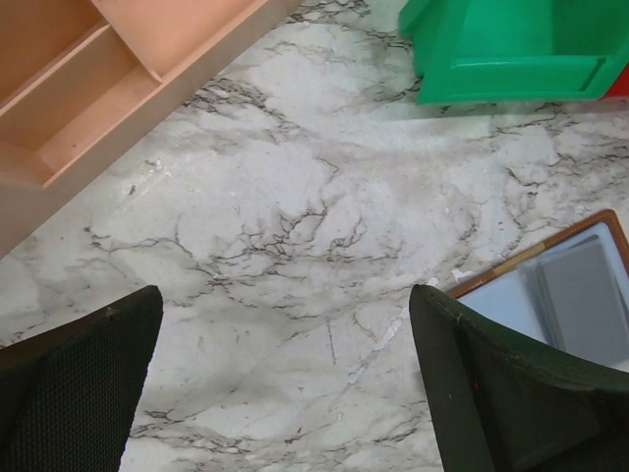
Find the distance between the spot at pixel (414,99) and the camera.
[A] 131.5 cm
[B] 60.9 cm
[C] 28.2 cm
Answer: C
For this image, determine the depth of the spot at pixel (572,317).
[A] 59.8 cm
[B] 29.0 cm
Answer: B
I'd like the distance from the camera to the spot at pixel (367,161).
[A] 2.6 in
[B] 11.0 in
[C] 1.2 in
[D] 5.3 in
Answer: B
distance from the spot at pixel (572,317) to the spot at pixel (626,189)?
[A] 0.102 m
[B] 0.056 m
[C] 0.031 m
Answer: A
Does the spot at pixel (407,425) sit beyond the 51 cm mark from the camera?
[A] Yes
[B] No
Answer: B
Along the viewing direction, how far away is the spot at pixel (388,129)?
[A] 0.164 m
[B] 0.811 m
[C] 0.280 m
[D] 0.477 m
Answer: C
